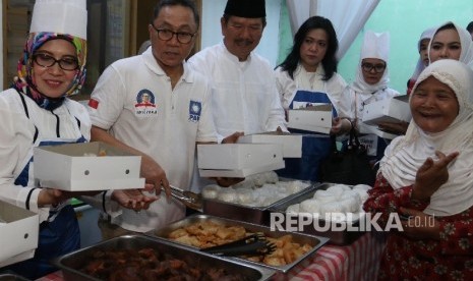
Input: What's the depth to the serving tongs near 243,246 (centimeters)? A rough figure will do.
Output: 184 cm.
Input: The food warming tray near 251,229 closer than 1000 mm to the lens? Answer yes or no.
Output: No
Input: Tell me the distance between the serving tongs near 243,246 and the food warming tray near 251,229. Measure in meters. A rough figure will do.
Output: approx 0.16 m
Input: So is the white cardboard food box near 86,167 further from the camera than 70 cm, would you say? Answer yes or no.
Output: Yes
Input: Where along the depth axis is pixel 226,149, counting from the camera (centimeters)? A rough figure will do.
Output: Close to 206 cm.
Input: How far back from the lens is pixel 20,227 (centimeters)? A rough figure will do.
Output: Maybe 148 cm.
